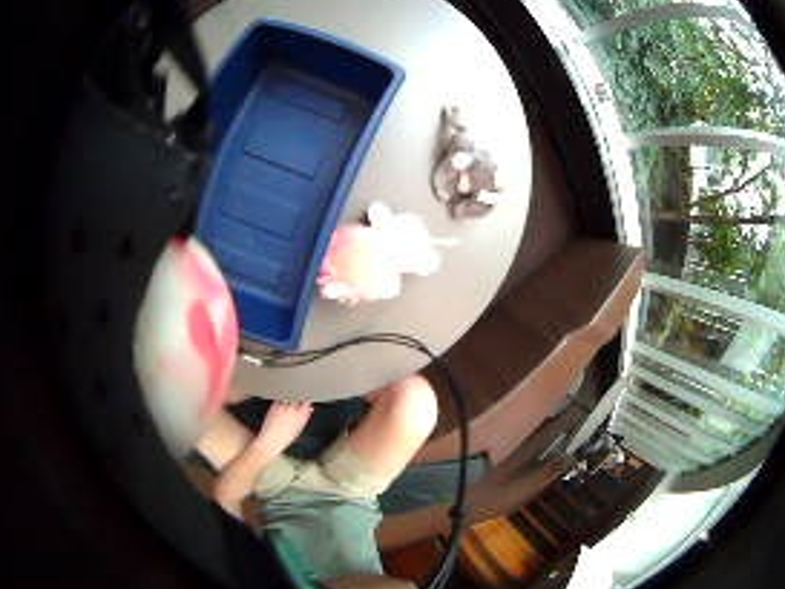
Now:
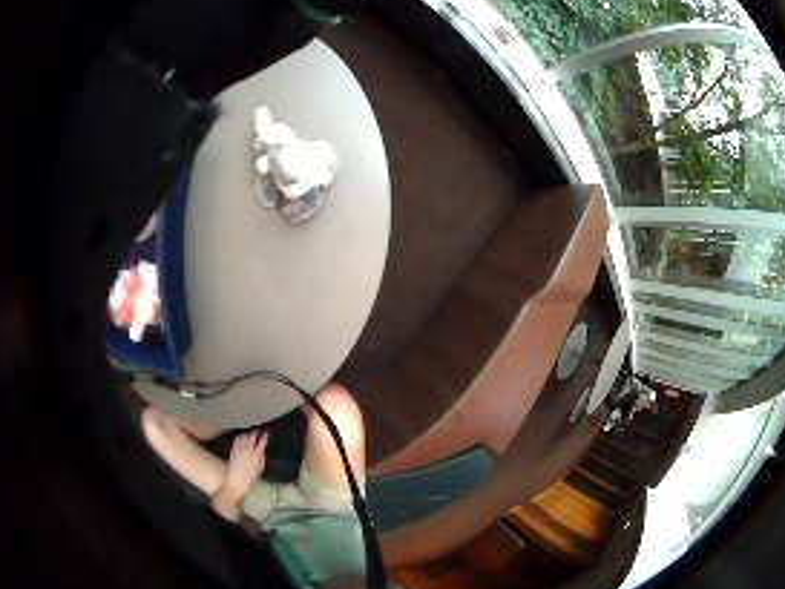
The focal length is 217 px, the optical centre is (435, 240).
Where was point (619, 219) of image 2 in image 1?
[643, 283]
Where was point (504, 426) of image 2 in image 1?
[503, 445]
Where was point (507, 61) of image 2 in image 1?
[599, 117]
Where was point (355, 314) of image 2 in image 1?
[470, 312]
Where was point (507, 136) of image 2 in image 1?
[575, 182]
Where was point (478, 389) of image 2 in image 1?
[510, 400]
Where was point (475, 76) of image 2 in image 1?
[568, 122]
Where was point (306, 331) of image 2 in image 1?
[426, 318]
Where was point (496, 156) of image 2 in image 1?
[561, 197]
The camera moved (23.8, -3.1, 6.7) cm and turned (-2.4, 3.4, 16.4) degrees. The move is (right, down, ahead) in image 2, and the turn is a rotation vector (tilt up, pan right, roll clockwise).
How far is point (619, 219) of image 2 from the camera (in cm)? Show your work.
In image 1: (643, 283)
Lens distortion: too large to triangulate
Depth ≈ 138.4 cm
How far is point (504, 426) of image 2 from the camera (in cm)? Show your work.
In image 1: (503, 445)
Lens distortion: too large to triangulate
Depth ≈ 70.7 cm
